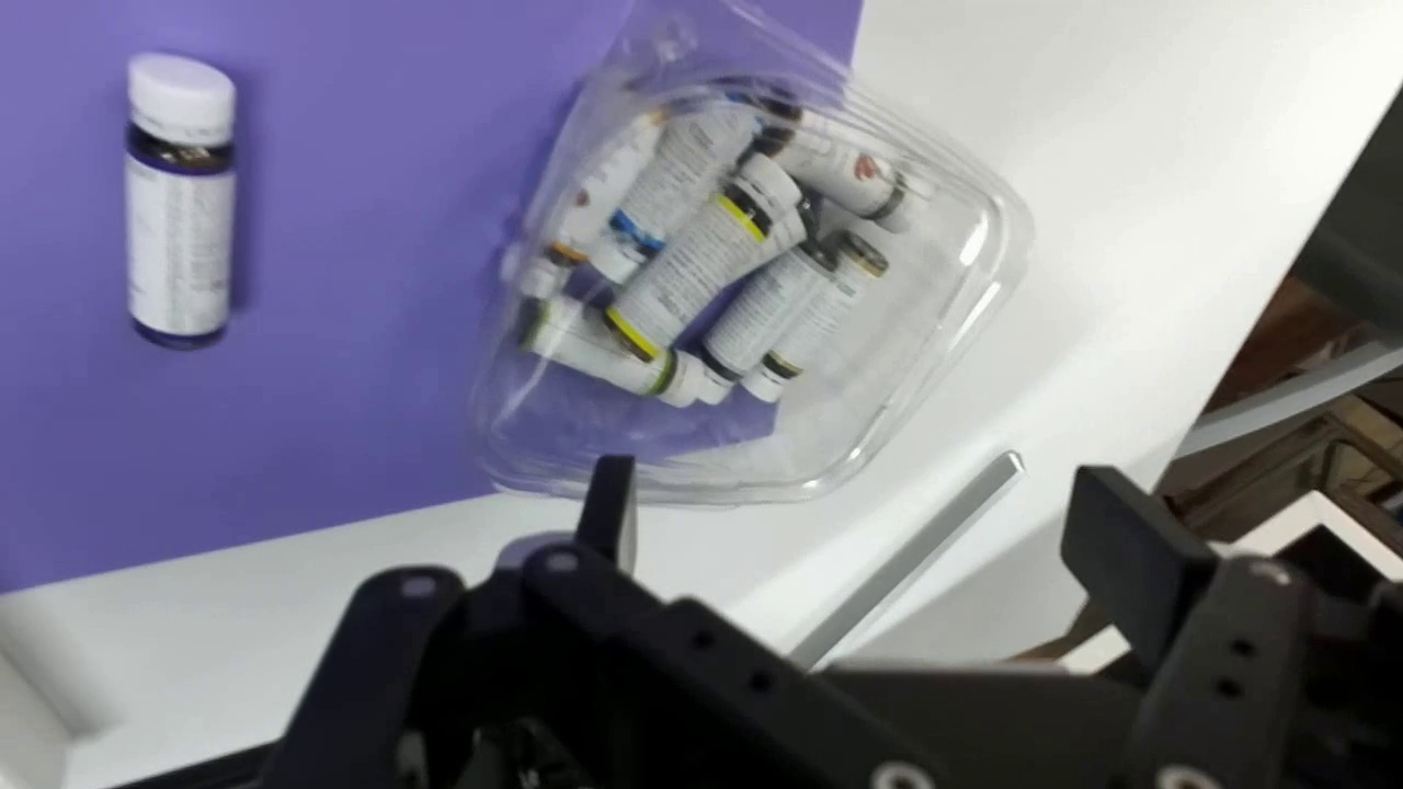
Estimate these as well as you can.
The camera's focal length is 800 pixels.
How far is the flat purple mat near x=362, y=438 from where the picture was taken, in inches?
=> Around 12.4 in.
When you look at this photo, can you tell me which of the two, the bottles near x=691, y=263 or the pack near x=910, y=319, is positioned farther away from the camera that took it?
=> That would be the pack.
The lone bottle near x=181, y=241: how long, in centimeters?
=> 7.8 cm end to end.
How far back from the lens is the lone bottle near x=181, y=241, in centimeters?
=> The depth is 21.8 cm.
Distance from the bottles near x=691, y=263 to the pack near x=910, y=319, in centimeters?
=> Straight line: 16.4 cm.
